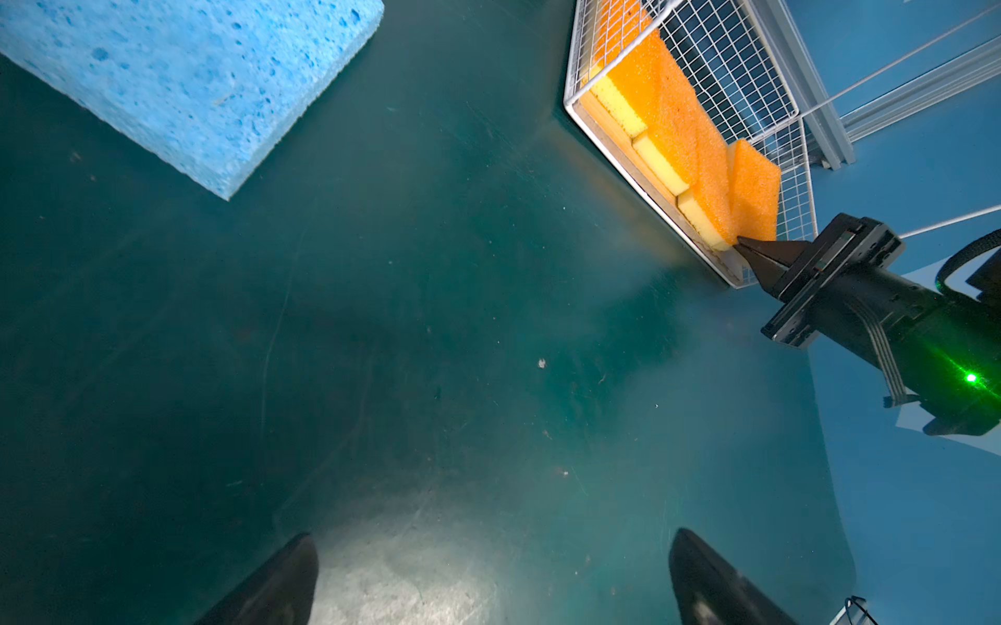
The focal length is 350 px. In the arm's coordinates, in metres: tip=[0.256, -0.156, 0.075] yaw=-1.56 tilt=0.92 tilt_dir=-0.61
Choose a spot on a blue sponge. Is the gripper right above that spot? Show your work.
Blue sponge: pixel (203, 76)
Going straight down, the gripper lands at: (401, 489)
Offset right in the image: about -0.084 m
Offset up in the image: about 0.134 m
Image right, in the arm's axes = (cos(yaw), sin(yaw)) = (cos(-1.56), sin(-1.56)) = (0.011, -1.000)
Image up, in the arm's axes = (-sin(yaw), cos(yaw)) = (1.000, 0.011)
Move = offset right * image right + offset up * image up = -0.084 * (0.011, -1.000) + 0.134 * (1.000, 0.011) = (0.133, 0.085) m
New position = tip + move = (0.256, -0.156) + (0.133, 0.085) = (0.389, -0.071) m
Distance to move = sqrt(0.133^2 + 0.085^2) = 0.158 m
Lined up (within 0.02 m)? 0.158 >= 0.02, so no
